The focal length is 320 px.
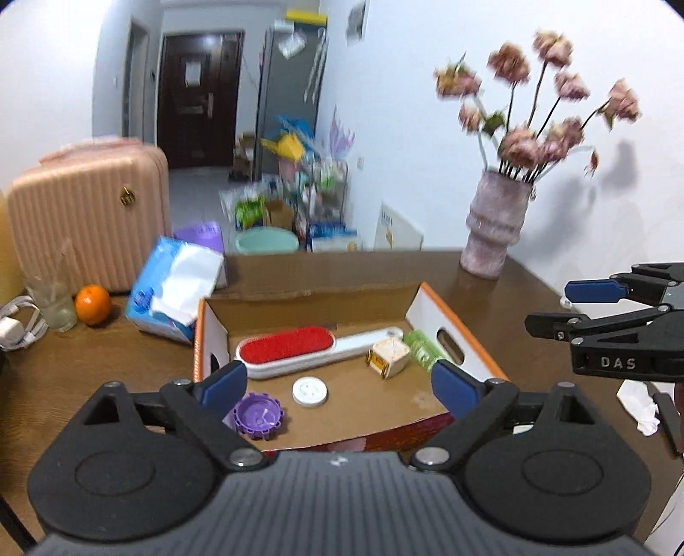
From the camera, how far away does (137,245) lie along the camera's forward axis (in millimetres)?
428

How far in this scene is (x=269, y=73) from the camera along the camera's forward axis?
2383 mm

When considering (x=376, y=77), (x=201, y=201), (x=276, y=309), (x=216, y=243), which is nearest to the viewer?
(x=276, y=309)

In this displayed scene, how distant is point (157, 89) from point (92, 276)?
14.805 feet

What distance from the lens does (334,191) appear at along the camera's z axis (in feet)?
6.911

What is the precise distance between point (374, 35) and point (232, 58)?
303.9 cm

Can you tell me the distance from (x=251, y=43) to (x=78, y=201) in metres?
4.520

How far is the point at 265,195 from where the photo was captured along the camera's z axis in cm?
260.3

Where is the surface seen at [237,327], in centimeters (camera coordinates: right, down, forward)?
(-14.5, 5.9, 42.6)

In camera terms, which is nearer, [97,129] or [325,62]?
[97,129]

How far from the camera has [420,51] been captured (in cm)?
115.5

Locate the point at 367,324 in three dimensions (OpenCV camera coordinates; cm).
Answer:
(4.0, 6.2, 49.5)

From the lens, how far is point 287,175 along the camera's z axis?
103.12 inches

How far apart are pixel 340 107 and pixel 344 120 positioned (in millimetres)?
165

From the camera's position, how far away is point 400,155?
1.457 meters

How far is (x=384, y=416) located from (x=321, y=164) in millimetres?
1942

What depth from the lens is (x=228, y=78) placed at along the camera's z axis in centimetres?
359.7

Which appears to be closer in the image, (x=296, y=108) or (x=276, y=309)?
(x=276, y=309)

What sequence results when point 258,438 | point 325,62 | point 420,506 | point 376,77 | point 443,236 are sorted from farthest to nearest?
point 325,62
point 376,77
point 443,236
point 258,438
point 420,506

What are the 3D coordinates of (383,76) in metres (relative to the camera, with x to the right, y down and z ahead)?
(0.237, -1.174, 1.514)

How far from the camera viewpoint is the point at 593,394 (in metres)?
0.398

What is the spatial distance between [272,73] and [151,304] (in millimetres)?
2828

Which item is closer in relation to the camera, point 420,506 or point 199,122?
point 420,506
